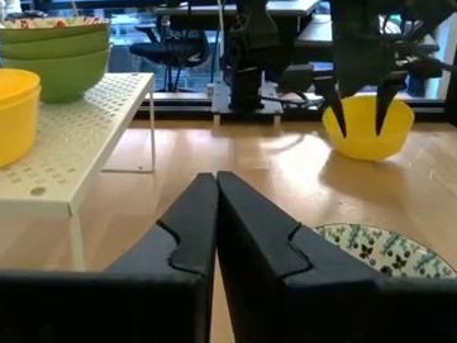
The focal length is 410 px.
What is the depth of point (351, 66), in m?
0.510
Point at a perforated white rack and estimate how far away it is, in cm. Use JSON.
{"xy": [39, 186], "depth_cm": 25.6}
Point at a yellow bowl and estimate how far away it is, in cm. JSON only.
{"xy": [369, 147], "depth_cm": 55.9}
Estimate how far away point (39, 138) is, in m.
0.333
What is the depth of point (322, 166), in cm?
57.4
